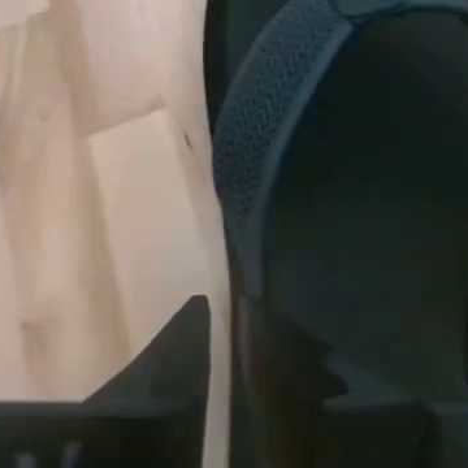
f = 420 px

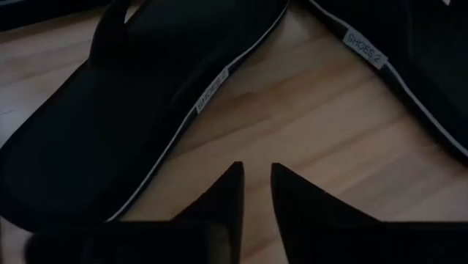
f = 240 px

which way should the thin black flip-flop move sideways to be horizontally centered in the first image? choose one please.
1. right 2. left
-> 2.
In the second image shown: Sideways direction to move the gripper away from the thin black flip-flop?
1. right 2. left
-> 1.
